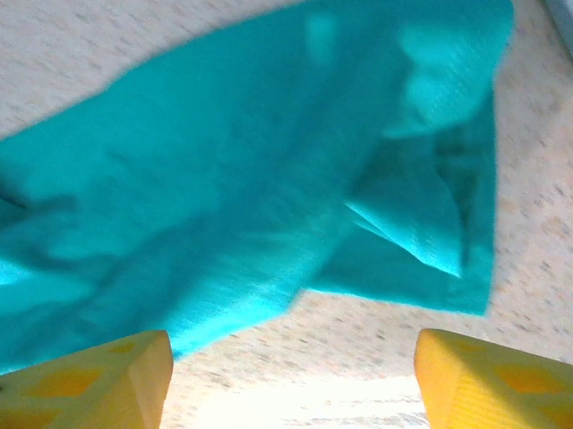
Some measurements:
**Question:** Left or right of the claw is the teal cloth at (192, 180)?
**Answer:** left

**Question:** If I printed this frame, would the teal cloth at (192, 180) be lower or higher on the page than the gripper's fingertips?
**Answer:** Higher.

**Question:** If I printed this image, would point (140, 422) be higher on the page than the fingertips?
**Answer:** No.

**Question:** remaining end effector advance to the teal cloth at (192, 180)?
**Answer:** Approx. 0.112 metres.

